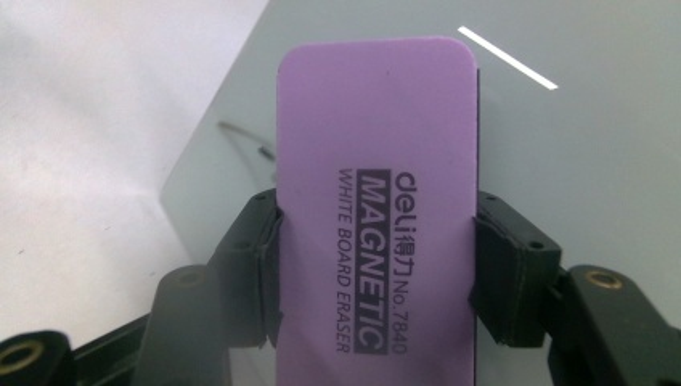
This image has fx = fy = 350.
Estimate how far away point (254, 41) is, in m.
0.154
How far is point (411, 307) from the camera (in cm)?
7.6
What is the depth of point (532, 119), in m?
0.099
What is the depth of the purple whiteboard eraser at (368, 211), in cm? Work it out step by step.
Physical size ~ 4.2 cm
Edge pixels: (283, 211), (474, 211)
Size in pixels = 474 - 283 = 191 px
Distance from the camera = focal length * physical size / size in pixels = 350 * 4.2 / 191 = 7.7 cm
